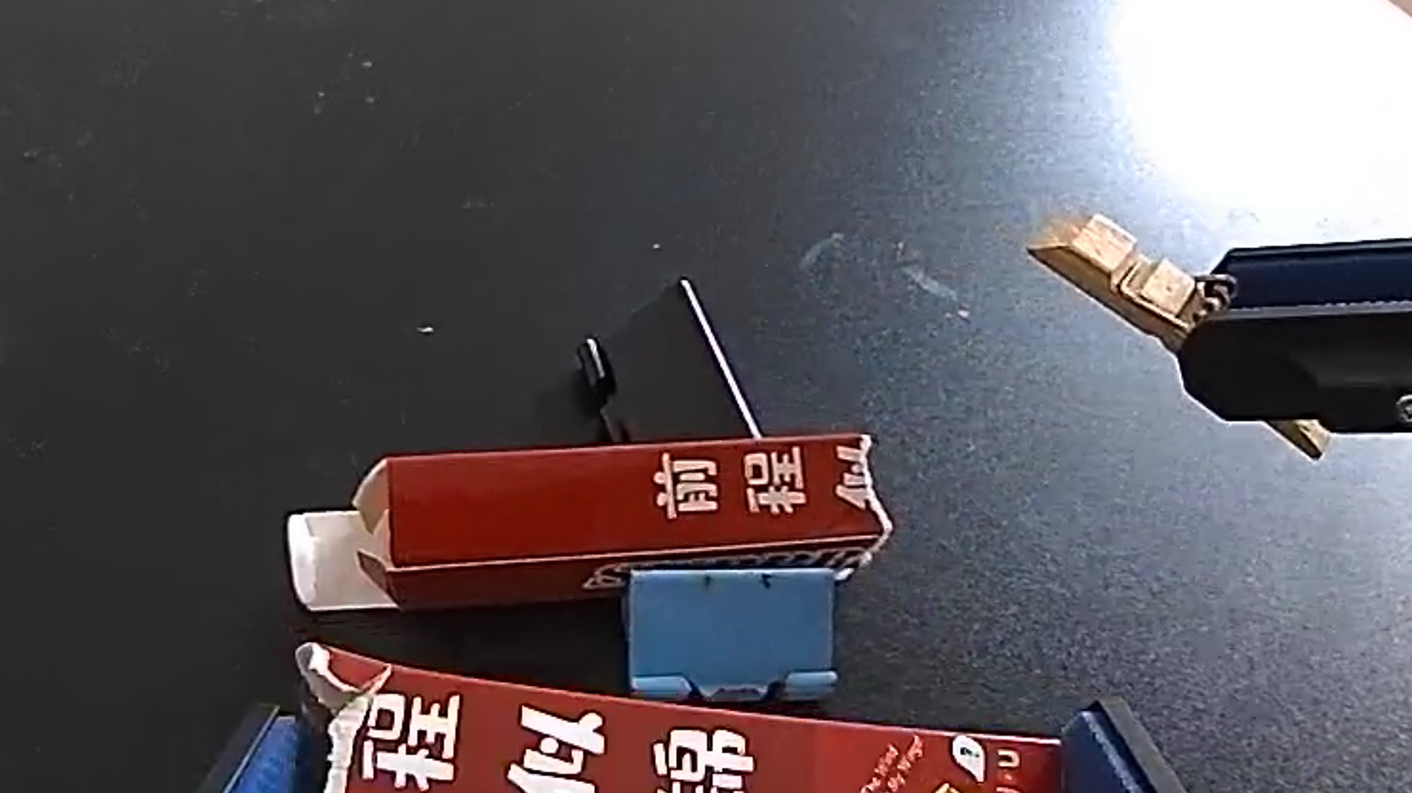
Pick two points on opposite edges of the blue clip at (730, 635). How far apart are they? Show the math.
Actual span ≈ 3.1 cm
Endpoints: (627, 635), (831, 635)
Span in the image = 831 − 627 = 204 px
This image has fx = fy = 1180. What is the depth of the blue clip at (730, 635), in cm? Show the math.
Distance = focal length × actual span ÷ span in the image = 1180 × 3.1 ÷ 204 = 17.9 cm
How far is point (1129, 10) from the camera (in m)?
0.34
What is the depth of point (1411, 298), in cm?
15.8
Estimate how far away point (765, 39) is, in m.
0.30
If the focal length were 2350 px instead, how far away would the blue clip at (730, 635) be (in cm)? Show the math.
Distance = focal length × actual span ÷ span in the image = 2350 × 3.1 ÷ 204 = 35.7 cm
